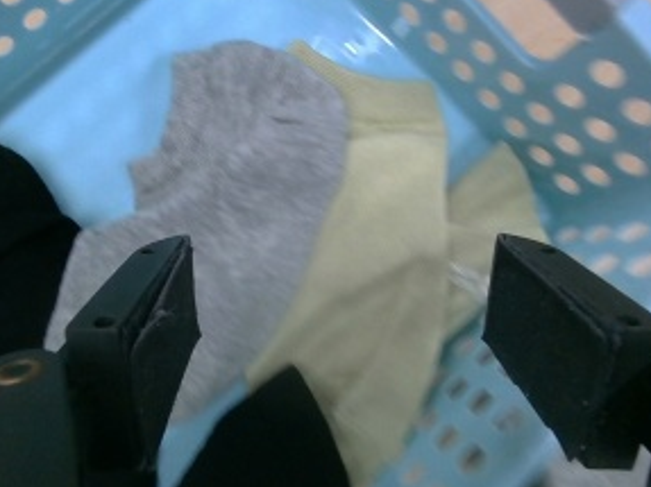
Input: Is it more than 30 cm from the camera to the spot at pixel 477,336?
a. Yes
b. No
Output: b
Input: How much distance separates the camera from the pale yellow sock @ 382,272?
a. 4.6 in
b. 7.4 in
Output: b
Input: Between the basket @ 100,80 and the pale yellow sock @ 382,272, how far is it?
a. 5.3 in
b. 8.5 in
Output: a
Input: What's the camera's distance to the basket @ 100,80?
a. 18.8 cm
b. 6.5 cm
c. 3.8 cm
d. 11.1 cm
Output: a
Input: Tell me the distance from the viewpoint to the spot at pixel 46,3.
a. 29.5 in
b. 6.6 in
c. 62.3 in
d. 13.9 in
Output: b
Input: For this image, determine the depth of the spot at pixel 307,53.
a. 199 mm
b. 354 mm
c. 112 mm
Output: a
